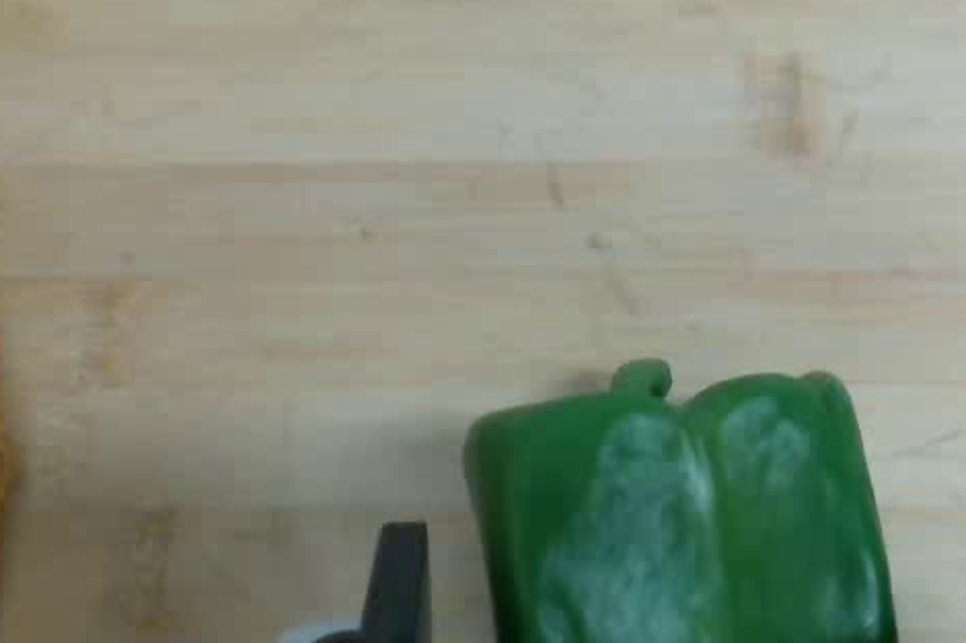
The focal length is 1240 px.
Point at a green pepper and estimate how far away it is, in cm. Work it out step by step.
Pixel: (693, 559)
Endpoints: (489, 578), (880, 539)
Span in pixels = √((880 - 489)² + (578 - 539)²) = 393 px
Real span ≈ 5.9 cm
Distance from the camera = focal length × real span / span in pixels = 1240 × 5.9 / 393 = 18.6 cm
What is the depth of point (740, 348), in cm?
24.8
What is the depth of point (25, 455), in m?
0.25
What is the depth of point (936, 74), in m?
0.26
